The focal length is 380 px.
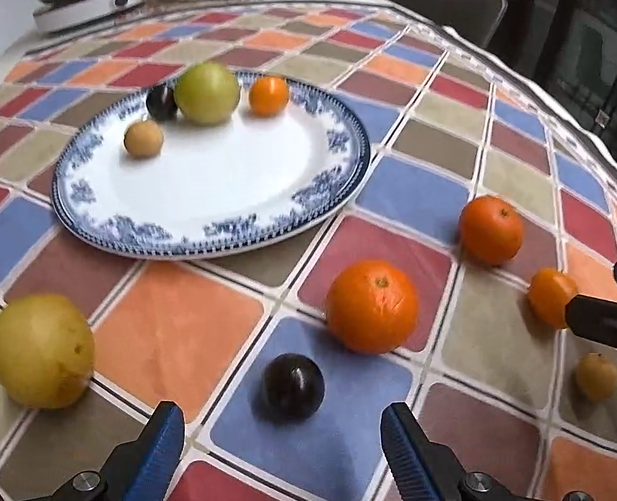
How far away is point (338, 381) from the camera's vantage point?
0.499ft

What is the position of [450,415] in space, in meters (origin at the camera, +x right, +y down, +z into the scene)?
(0.064, 0.070, 0.145)

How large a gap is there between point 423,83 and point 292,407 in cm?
37.0

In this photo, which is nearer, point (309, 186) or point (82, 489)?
point (82, 489)

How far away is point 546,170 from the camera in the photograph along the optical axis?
0.29 m

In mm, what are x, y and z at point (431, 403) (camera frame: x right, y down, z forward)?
(55, 65, 148)

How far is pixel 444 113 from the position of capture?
12.93 inches

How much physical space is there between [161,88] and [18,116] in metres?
0.21

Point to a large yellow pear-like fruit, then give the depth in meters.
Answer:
(42, 350), 0.108 meters

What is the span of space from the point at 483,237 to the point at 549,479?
0.426ft

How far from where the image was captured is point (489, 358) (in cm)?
16.6

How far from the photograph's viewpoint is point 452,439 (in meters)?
0.14

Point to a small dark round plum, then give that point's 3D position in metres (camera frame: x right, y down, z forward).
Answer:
(292,386), at (-0.005, 0.049, 0.128)

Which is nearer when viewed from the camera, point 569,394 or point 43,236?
point 569,394

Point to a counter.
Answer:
[519, 100]

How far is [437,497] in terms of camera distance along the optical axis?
0.07m

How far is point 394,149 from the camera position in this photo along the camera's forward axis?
270mm

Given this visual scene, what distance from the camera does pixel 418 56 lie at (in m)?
0.44

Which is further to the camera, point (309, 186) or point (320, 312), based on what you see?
point (309, 186)

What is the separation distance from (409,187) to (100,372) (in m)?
0.21
